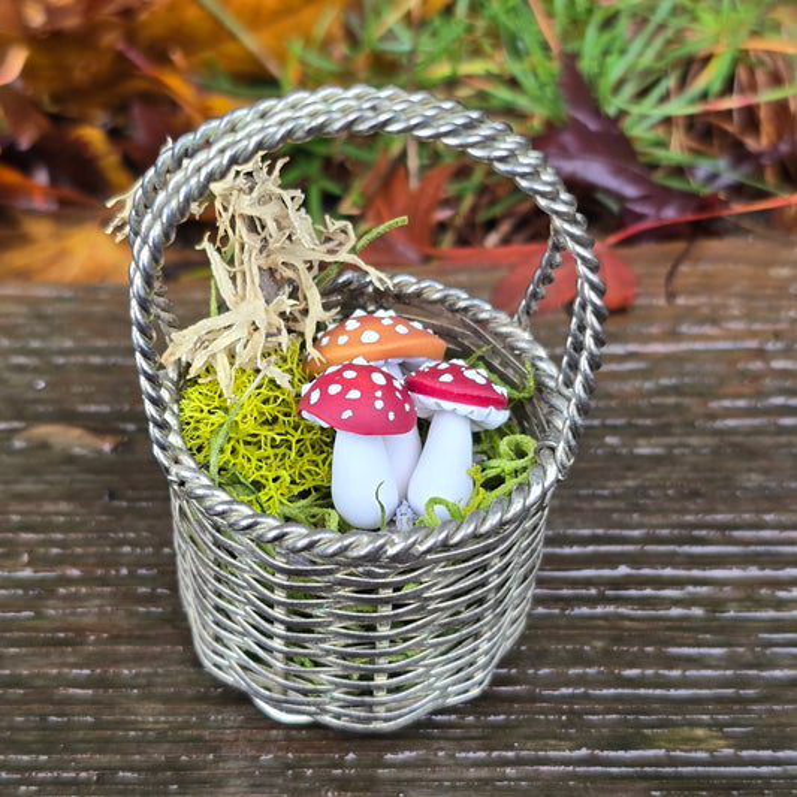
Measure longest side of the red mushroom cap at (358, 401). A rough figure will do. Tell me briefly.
About 15 millimeters.
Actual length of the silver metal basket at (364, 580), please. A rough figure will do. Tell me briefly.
That's around 86 millimeters.
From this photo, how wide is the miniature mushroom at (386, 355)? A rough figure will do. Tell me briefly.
Looks like 20 millimeters.
